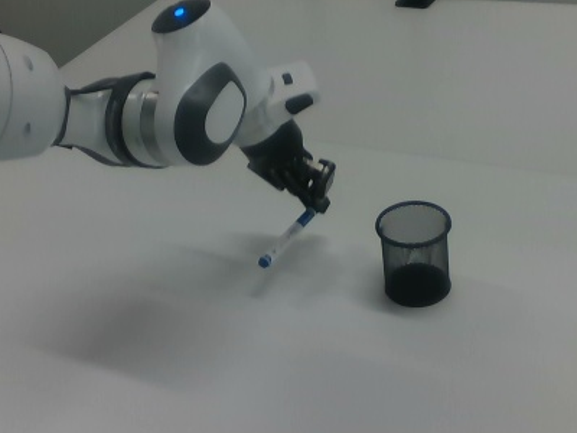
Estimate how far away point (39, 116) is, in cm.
71.6
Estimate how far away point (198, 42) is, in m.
0.905
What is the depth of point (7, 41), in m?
0.712
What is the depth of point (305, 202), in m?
1.155
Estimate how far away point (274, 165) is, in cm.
105.2
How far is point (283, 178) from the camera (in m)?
1.114
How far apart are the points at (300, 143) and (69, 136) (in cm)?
28.7
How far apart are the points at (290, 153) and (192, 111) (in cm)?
19.6
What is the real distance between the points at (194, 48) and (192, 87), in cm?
4.2
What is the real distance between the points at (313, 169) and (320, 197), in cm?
5.1
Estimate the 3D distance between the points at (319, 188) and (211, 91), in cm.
24.6
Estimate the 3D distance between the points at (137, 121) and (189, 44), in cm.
9.7
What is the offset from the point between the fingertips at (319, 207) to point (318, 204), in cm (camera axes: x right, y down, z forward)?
-0.3, -0.4, -2.5
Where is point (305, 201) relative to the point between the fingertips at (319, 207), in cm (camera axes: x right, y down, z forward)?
-2.0, -0.8, -1.4
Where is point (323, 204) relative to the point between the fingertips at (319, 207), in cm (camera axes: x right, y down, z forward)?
0.5, -0.4, -2.7
